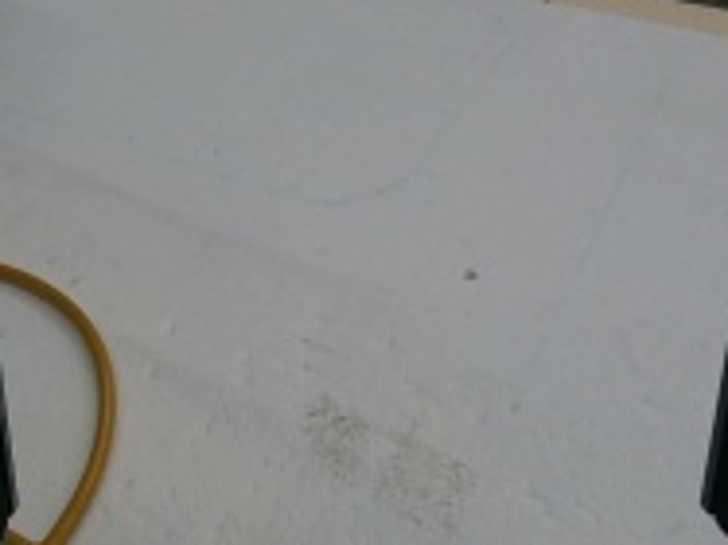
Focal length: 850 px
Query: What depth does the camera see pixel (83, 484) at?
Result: 218 mm.
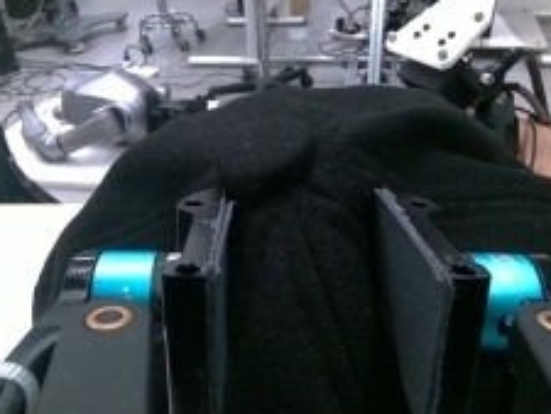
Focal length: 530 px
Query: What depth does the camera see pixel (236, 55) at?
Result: 3008 mm.
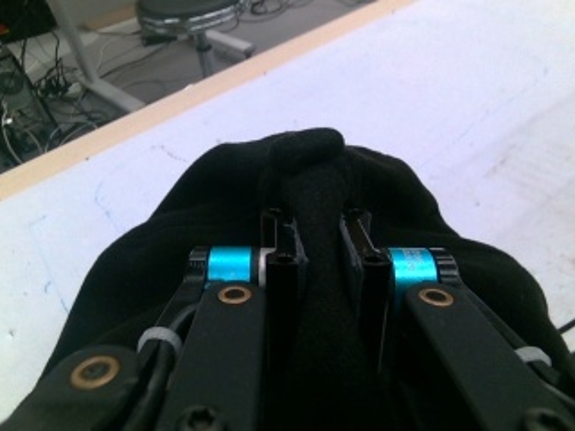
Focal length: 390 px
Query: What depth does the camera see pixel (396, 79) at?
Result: 384 mm.
